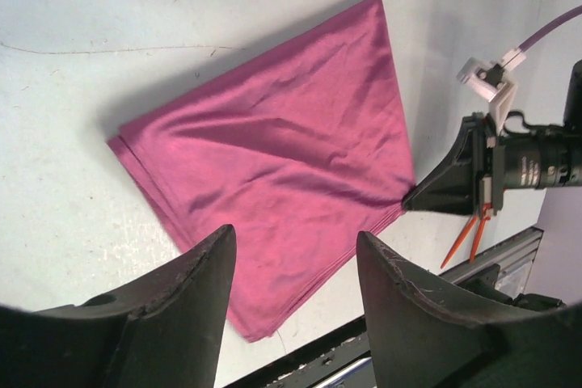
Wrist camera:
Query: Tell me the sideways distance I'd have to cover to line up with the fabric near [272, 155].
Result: Left 0.8 inches
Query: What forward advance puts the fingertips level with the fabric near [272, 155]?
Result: Approx. 5.1 inches
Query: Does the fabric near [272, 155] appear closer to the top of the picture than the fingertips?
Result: Yes
